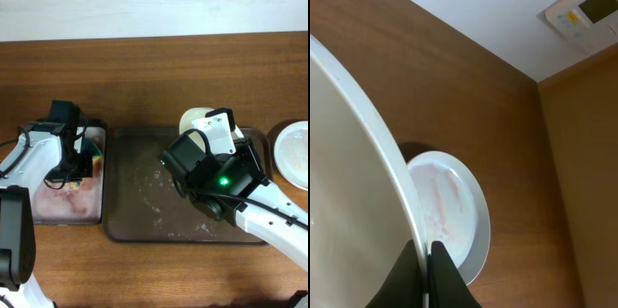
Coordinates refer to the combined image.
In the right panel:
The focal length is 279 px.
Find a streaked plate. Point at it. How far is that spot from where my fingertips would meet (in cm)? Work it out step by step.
Where the fingertips would meet: pixel (423, 254), depth ≈ 9.5 cm
Streaked plate: pixel (447, 205), depth ≈ 41.5 cm
Forward = object depth - fingertip depth = 41.5 - 9.5 = 32.0 cm
Right of the fingertips ≈ 3.5 cm
Down from the fingertips ≈ 4.4 cm
Distance = √(forward² + right² + down²) = √(32.0² + 3.5² + 4.4²) = 32.5 cm
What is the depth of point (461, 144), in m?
0.49
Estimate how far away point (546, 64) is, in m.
0.73
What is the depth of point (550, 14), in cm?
56.6
